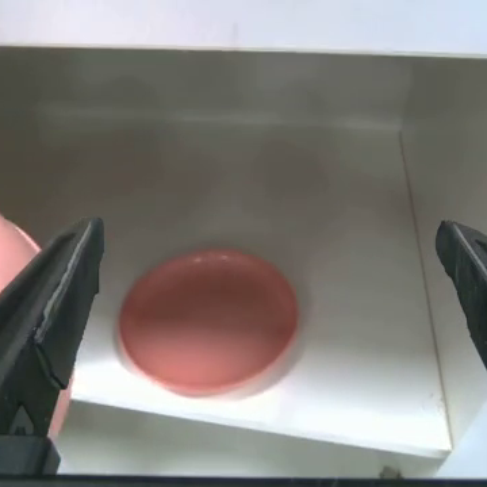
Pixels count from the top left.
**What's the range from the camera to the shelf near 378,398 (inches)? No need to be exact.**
~15 in

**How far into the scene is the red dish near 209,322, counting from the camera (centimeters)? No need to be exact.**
~43 cm

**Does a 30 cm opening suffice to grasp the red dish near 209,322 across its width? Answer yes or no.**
yes

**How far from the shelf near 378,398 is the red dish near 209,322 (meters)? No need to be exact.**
~0.17 m

